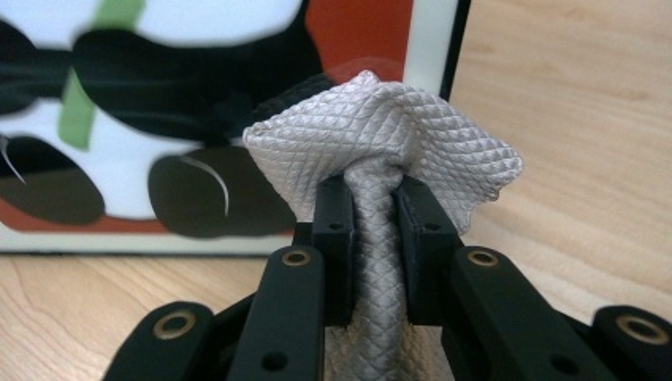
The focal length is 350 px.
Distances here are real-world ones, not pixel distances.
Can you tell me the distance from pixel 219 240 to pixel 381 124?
87 millimetres

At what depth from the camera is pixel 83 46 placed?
0.304 feet

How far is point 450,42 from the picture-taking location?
95 mm

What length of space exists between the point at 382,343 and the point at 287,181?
0.157 feet

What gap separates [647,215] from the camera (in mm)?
150

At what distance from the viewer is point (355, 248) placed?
3.28 inches

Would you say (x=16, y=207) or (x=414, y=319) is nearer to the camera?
(x=414, y=319)

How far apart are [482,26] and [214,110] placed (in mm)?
189

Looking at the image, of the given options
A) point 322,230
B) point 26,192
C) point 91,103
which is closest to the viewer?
point 322,230

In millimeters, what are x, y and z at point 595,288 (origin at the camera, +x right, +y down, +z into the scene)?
(103, 39, 135)

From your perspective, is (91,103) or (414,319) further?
(91,103)

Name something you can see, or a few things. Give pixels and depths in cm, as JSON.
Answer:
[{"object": "grey cloth", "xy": [381, 134], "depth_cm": 9.0}]

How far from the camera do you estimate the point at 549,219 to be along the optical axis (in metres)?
0.150

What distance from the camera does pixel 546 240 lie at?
0.145 meters

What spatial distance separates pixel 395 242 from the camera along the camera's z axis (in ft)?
0.288

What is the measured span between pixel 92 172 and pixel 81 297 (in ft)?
0.193

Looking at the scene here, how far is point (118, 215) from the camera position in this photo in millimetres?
133

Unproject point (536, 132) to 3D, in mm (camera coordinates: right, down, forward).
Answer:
(102, -29, 174)
